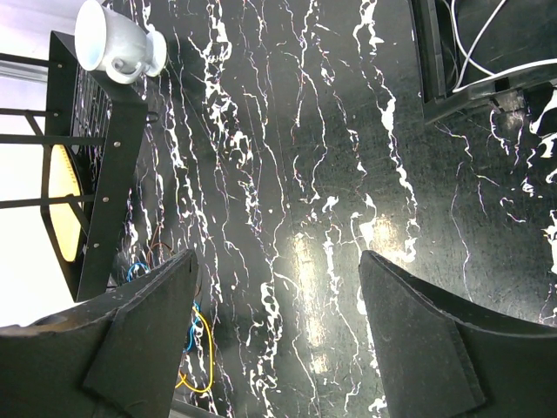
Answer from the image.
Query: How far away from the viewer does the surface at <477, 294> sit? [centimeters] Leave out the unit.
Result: 27.7
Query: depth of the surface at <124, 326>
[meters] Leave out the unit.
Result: 0.080
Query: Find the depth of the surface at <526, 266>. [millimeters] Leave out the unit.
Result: 255
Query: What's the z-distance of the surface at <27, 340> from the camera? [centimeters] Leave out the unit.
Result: 5.0
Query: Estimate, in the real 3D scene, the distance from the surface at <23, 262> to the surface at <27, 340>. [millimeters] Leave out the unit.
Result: 847
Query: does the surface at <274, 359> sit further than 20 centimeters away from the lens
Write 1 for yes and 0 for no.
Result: 1
